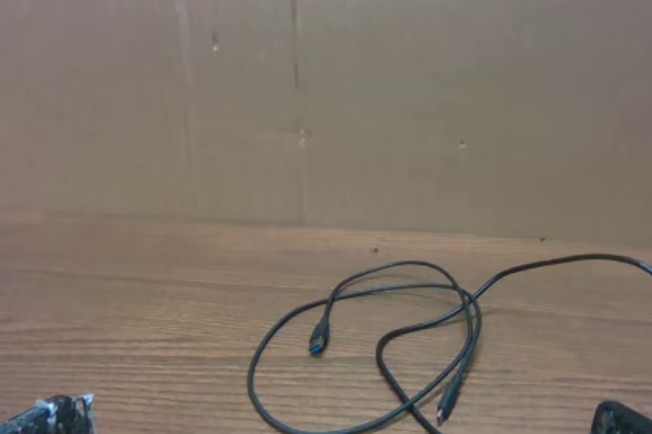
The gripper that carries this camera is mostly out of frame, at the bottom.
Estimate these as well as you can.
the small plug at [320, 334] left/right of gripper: Left
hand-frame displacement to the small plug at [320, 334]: Left 23 mm, down 179 mm, forward 284 mm
